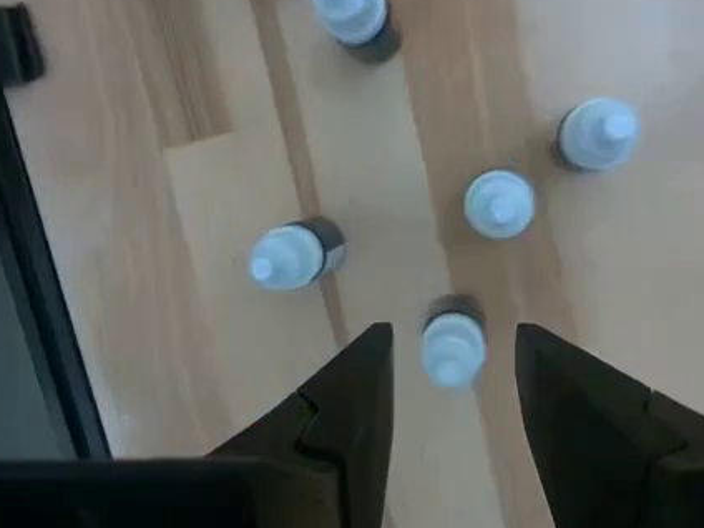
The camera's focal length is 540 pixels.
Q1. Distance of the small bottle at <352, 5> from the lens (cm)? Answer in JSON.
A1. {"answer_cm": 13.0}

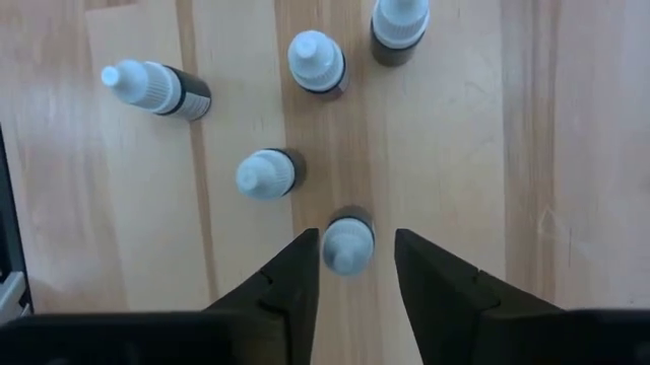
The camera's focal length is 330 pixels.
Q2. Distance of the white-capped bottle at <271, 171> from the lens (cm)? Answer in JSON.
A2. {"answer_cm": 10.3}

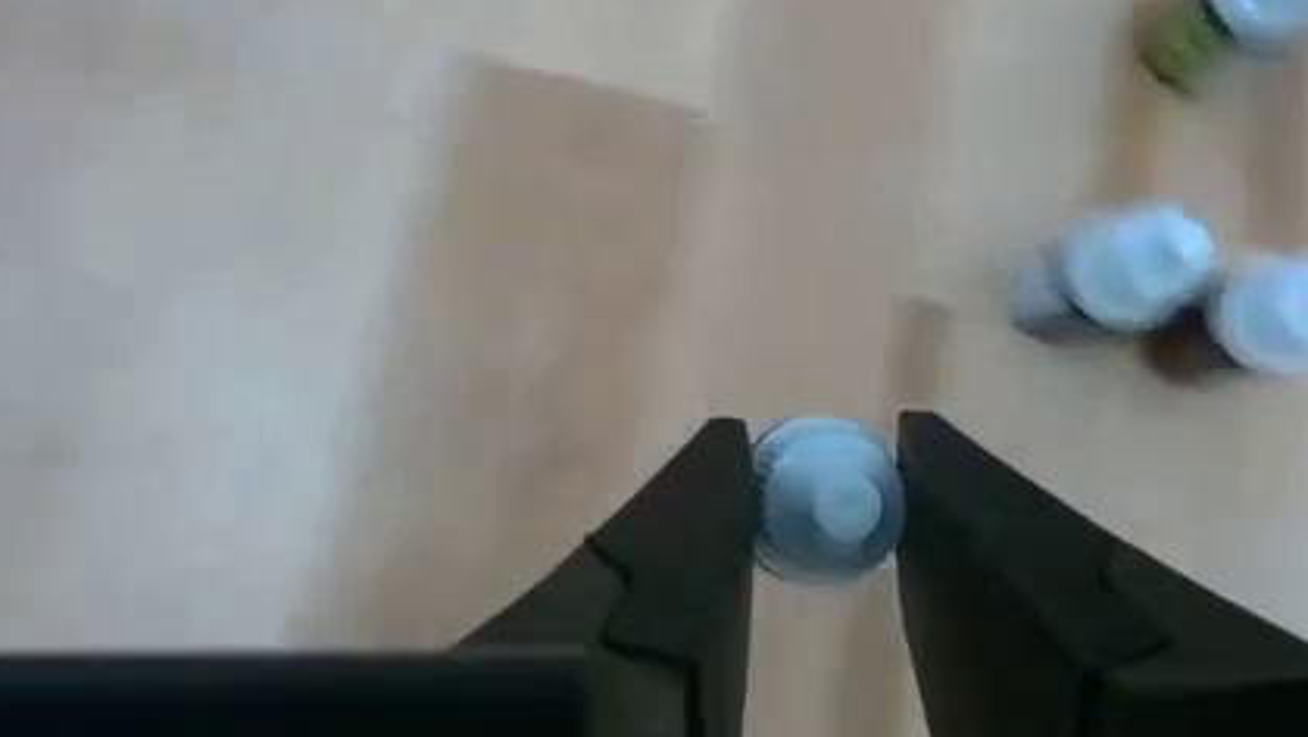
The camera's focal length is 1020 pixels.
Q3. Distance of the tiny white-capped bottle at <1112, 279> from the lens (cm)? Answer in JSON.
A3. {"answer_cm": 15.6}

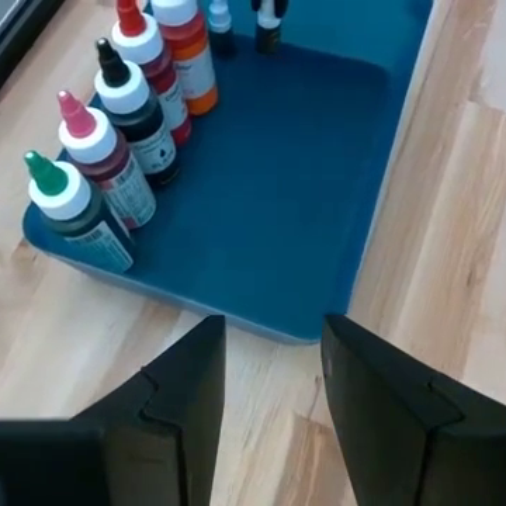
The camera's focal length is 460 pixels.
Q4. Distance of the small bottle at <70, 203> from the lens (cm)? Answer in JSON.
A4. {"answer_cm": 22.8}

